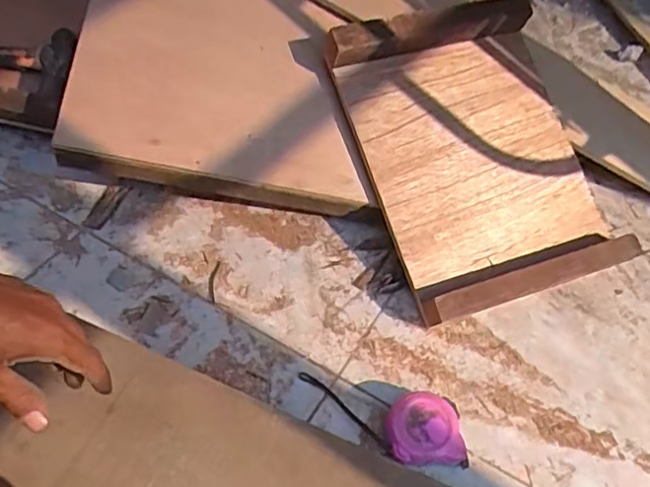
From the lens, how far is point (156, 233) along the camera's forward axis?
2.731 feet

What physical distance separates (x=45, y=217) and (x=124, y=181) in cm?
11.7

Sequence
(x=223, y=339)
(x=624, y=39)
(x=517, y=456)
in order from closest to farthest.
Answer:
(x=517, y=456), (x=223, y=339), (x=624, y=39)

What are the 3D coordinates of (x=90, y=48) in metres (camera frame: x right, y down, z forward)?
(-0.285, -0.236, 0.741)

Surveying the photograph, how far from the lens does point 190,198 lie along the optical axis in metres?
0.850

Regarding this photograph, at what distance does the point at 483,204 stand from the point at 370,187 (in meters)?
0.156

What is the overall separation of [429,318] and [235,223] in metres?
0.302

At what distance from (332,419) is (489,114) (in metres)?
0.477

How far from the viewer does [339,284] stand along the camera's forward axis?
78.5 centimetres

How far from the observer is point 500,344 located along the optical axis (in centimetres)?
74.1

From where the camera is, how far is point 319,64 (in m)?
0.819

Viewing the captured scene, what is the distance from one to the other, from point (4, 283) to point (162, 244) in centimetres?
41.5

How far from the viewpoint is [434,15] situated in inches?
32.23

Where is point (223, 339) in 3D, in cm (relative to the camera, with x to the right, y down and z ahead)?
(-12.4, 11.7, 73.2)

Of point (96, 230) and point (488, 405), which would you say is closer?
point (488, 405)

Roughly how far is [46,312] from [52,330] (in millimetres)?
14

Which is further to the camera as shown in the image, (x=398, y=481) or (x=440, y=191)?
(x=440, y=191)

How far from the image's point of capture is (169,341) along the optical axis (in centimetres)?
72.5

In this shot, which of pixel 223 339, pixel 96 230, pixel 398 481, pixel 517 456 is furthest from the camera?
pixel 96 230

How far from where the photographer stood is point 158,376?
23.60 inches

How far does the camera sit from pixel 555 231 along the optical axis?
0.818 metres

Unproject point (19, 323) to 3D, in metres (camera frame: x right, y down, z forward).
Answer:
(-0.193, 0.051, 0.383)

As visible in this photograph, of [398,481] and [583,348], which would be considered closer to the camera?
[398,481]
